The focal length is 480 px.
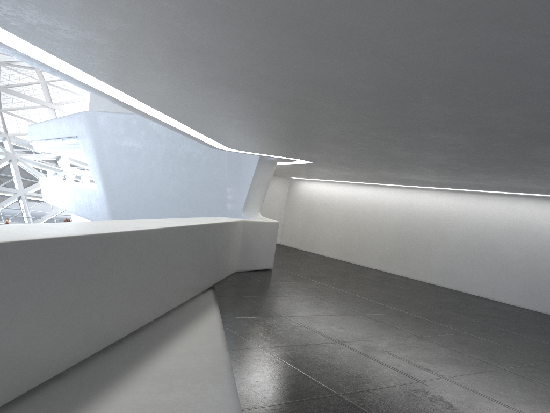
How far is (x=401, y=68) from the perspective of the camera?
187 inches

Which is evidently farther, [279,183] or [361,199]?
[279,183]

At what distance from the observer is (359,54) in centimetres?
448

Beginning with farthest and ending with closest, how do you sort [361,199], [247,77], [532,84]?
[361,199], [247,77], [532,84]

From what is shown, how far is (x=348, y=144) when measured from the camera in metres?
10.6

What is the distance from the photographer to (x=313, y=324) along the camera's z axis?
32.5ft

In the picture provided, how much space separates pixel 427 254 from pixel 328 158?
802cm

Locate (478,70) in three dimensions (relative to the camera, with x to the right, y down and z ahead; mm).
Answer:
(1949, -1302, 4553)

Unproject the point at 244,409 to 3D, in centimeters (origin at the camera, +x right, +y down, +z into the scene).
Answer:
(-35, 232, 545)

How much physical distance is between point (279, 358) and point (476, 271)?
510 inches

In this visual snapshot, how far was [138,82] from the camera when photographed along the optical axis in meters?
6.72

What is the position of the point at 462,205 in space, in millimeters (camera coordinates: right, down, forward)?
(7344, -32, 18687)

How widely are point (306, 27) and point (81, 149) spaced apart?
26853mm

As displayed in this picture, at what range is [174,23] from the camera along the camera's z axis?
4.27 meters

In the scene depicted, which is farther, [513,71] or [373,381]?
[373,381]

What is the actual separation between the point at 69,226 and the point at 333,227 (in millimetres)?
18742

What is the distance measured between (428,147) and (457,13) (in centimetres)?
652

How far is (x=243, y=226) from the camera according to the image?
15195 millimetres

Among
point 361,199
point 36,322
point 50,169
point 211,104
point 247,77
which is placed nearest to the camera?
point 36,322

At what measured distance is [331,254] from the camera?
79.4 feet

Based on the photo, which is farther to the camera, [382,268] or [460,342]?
[382,268]

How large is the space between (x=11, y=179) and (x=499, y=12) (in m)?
51.8

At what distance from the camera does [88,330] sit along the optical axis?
247 inches
